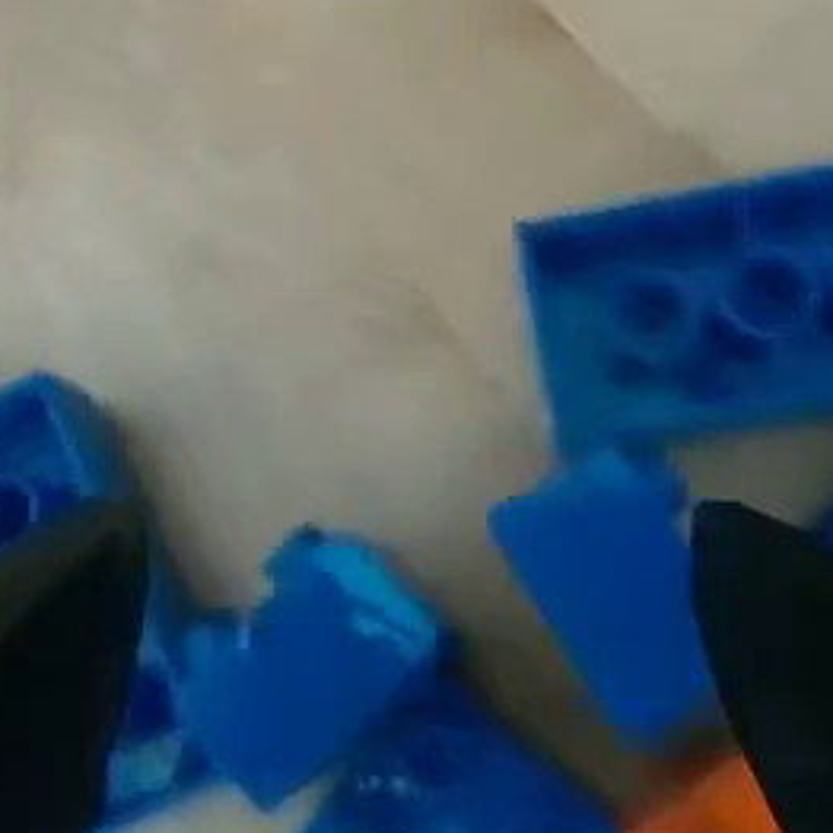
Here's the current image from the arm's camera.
### open gripper how much for the small square blue block at (303,672)?
1.9 cm

### Measure longest side of the small square blue block at (303,672).
3.1 cm

### Distance of the long blue block at (592,542) from the lens?
12.5 cm

### What's the spatial distance between the long blue block at (592,542) and the small square blue block at (303,672)?
3.9 cm

